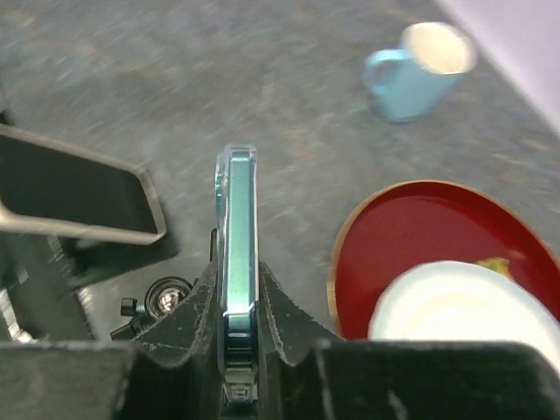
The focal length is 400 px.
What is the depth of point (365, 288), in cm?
44.3
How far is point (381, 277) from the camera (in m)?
0.452
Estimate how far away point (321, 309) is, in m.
0.429
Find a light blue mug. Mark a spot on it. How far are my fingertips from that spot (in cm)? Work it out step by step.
Where the fingertips would meet: at (239, 271), depth: about 14.9 cm
Light blue mug: at (434, 53), depth: about 49.0 cm
Forward = object depth - fingertip depth = 49.0 - 14.9 = 34.1 cm
Right of the fingertips: about 23.8 cm
Down from the fingertips: about -22.3 cm
Total distance = sqrt(forward^2 + right^2 + down^2) = sqrt(34.1^2 + 23.8^2 + (-22.3)^2) = 47.2 cm
